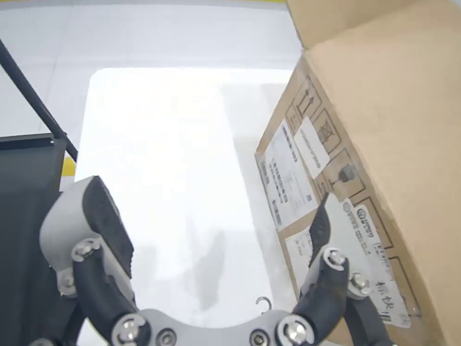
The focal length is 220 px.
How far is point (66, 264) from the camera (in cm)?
8.0
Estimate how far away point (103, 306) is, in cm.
6.5
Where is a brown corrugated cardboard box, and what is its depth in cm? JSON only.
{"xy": [391, 103], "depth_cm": 16.9}
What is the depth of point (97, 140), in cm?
31.1
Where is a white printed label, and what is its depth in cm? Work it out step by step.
Location: (385, 295)
Edge pixels: (350, 200), (397, 326)
Apparent size = √((397 − 350)² + (326 − 200)²) = 134 px
Actual size ≈ 8.8 cm
Distance from the camera = focal length × actual size ÷ apparent size = 220 × 8.8 ÷ 134 = 14.4 cm
